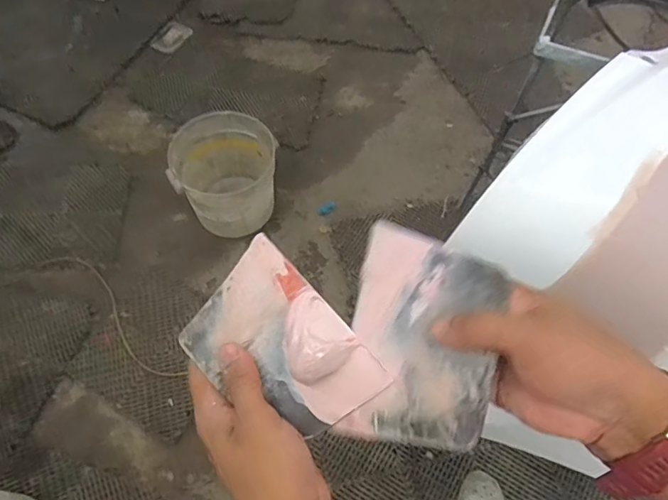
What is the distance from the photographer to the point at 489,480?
1328 mm

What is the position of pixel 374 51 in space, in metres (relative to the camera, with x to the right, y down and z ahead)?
(0.170, -0.827, 2.107)

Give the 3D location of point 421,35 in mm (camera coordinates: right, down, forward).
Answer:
(369, -901, 2128)

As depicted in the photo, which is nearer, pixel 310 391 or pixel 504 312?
pixel 504 312

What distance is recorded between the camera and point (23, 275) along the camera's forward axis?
1.604 meters

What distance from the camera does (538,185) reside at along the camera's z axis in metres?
0.720

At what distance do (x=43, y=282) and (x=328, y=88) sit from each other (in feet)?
4.058

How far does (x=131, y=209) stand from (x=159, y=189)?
0.378 ft

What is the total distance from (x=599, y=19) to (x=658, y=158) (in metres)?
1.896

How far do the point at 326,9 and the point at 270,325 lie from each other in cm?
203.4

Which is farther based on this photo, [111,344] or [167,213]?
[167,213]

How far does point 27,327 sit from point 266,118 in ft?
3.476

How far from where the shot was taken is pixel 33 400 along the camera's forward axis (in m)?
1.439

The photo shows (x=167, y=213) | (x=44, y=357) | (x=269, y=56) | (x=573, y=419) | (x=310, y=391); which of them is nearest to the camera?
(x=573, y=419)

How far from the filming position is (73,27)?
207.1 centimetres

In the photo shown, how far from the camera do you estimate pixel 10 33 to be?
202.1 centimetres

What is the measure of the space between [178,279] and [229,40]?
1076 millimetres

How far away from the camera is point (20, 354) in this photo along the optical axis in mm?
1491

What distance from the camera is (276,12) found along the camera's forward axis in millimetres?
2094

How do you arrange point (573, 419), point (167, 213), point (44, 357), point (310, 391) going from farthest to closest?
point (167, 213) → point (44, 357) → point (310, 391) → point (573, 419)

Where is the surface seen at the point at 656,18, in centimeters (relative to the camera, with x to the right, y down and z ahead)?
(131.8, -94.7, 206.5)

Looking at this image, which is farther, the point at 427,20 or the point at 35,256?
the point at 427,20

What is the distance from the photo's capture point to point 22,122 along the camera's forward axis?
1854 millimetres
